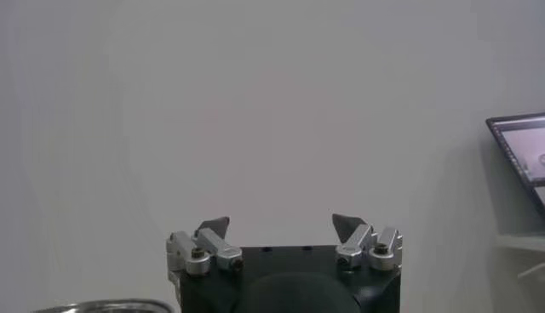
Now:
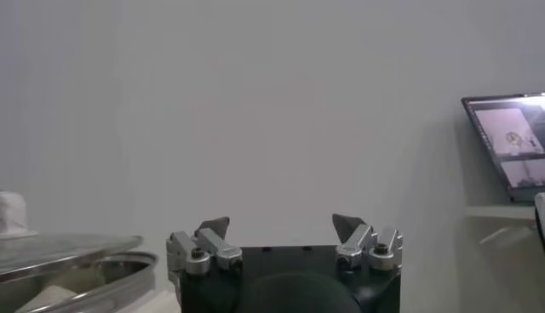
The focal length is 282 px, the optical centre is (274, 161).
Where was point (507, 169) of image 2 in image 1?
[541, 195]
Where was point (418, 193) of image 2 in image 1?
[443, 221]
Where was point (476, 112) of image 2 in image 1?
[503, 133]
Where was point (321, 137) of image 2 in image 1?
[337, 164]
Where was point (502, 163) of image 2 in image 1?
[537, 189]
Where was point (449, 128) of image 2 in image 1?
[473, 151]
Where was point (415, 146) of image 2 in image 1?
[437, 171]
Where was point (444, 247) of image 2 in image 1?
[475, 280]
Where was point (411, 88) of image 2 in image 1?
[431, 110]
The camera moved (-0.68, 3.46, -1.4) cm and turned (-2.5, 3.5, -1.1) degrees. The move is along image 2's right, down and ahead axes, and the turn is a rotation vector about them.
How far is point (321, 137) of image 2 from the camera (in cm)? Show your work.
Match in image 1: (337, 164)
Lens distortion: small
Corrected for the turn = (337, 164) rotated by (2.5, -3.5, 1.1) degrees = (319, 153)
Parallax in y = 153 - 137 = 16 px
Pixels from centre = 153 - 161 = -8 px
Depth = (focal length * move down - pixels from centre * move ahead) / parallax = (282 * 3.46 - (-8) * (-1.4)) / 16 = (975.72 - 11.2) / 16 = 964.52 / 16 = 60.3 cm
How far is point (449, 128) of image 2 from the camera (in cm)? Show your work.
Match in image 1: (473, 151)
Lens distortion: small
Corrected for the turn = (473, 151) rotated by (2.5, -3.5, 1.1) degrees = (449, 143)
Parallax in y = 143 - 128 = 15 px
Pixels from centre = 143 - 161 = -18 px
Depth = (focal length * move down - pixels from centre * move ahead) / parallax = (282 * 3.46 - (-18) * (-1.4)) / 15 = (975.72 - 25.2) / 15 = 950.52 / 15 = 63.4 cm
